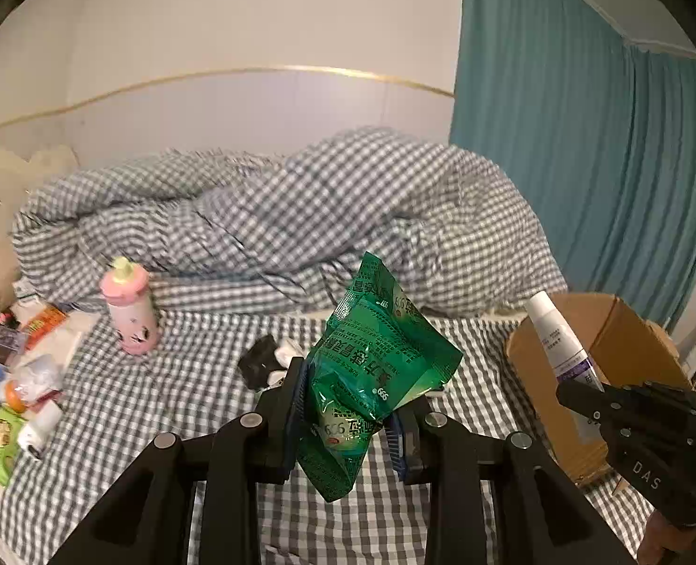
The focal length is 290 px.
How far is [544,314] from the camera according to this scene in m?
0.161

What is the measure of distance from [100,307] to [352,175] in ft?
1.812

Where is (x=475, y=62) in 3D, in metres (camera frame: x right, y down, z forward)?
(0.646, -1.114, 1.043)

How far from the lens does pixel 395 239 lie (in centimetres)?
48.1

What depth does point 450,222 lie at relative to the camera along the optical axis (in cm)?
51.4

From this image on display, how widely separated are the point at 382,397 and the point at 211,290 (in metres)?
0.468

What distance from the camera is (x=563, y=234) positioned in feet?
5.399

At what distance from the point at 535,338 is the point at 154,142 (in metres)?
1.577

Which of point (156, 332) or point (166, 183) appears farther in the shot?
point (166, 183)

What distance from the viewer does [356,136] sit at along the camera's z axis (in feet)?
1.502

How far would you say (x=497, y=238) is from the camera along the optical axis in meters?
0.510

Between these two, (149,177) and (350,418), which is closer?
(350,418)

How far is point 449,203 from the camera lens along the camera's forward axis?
1.810 feet

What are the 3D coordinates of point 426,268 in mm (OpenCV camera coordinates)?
(135, -24, 485)

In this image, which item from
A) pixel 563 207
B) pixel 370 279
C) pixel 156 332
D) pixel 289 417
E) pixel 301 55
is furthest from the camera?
pixel 563 207

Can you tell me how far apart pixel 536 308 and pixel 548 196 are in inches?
73.16

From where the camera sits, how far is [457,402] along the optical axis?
386 millimetres

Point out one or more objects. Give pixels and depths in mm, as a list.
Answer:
- crinkled green sachet [376,361]: 96 mm
